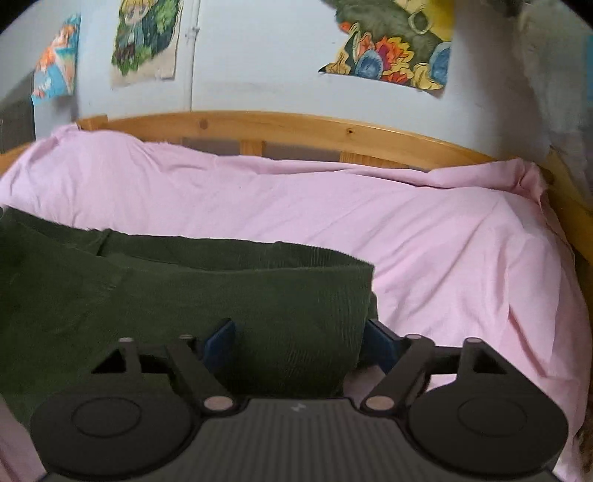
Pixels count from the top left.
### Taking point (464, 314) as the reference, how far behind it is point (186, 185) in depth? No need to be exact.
About 24 cm.

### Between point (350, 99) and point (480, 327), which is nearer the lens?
Point (480, 327).

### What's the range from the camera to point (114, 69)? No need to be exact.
About 51 cm.

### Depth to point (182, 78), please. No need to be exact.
About 50 cm.

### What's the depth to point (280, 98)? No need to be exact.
About 49 cm.

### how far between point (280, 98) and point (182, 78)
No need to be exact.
About 26 cm.

